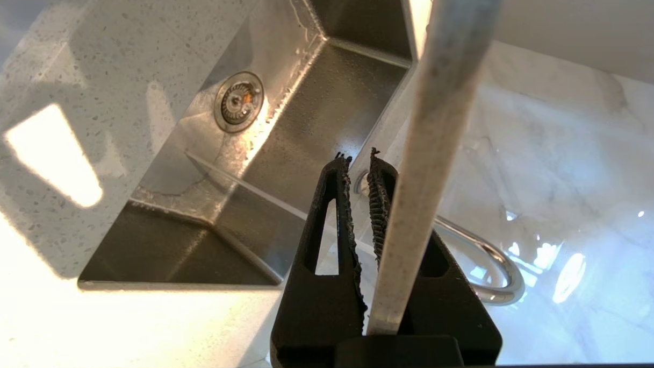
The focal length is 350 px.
<question>In terms of depth, which comes first from the camera: pixel <496, 144> or pixel <511, 325>?</question>
<answer>Pixel <511, 325>.</answer>
<question>nearer the camera? pixel <127, 64> or pixel <576, 181></question>
<answer>Pixel <127, 64>.</answer>
<question>Pixel <217, 294> and pixel <374, 132>: which is further from the camera?</question>
<answer>Pixel <374, 132>.</answer>
<question>What depth would a depth sensor at the camera report for pixel <627, 178>? Measure in meters.</question>
<answer>Around 0.628 m.</answer>
<question>how far between pixel <576, 181> and pixel <374, 132>
Measure in meters.</question>
<answer>Around 0.393 m.</answer>
